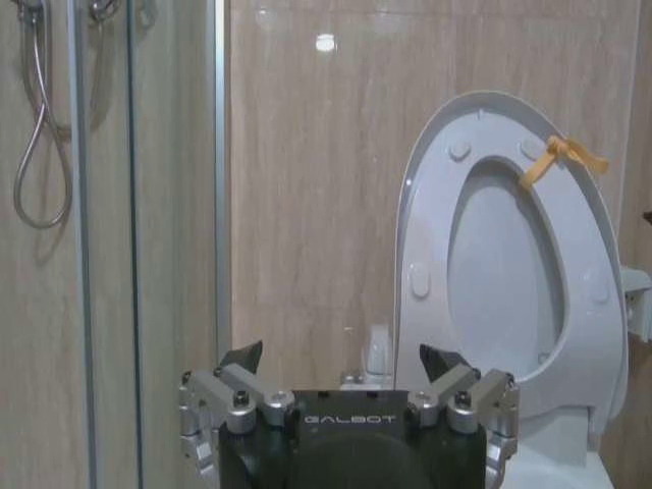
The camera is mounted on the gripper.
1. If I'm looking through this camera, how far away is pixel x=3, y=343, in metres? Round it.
approx. 0.95 m
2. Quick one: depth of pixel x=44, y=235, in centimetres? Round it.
approx. 93 cm
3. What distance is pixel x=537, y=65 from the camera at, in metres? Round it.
approx. 0.90 m
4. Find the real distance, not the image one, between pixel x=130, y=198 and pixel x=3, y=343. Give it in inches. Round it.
approx. 31 in
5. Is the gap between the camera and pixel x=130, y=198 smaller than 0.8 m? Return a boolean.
true
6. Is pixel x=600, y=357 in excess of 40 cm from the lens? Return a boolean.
true
